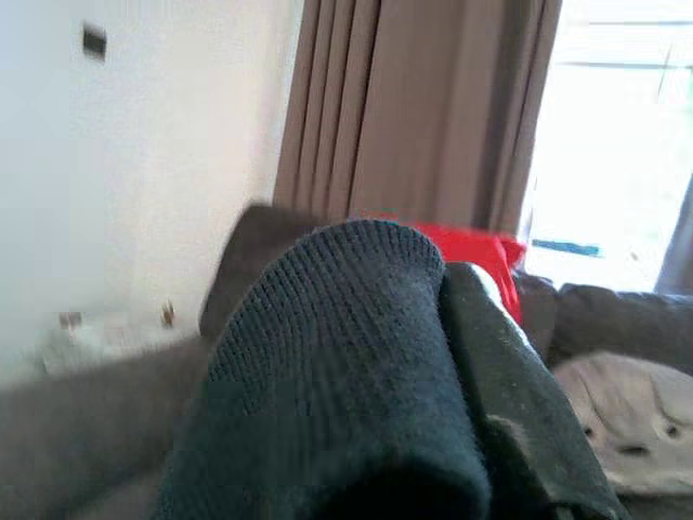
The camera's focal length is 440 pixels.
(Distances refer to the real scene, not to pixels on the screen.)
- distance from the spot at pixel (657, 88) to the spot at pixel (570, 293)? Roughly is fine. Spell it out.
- six hundred ninety-three millimetres
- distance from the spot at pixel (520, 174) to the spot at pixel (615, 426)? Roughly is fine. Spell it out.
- seven hundred forty-five millimetres
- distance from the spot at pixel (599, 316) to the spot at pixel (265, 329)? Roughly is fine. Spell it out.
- one thousand nineteen millimetres
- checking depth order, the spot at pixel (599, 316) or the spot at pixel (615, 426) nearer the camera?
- the spot at pixel (615, 426)
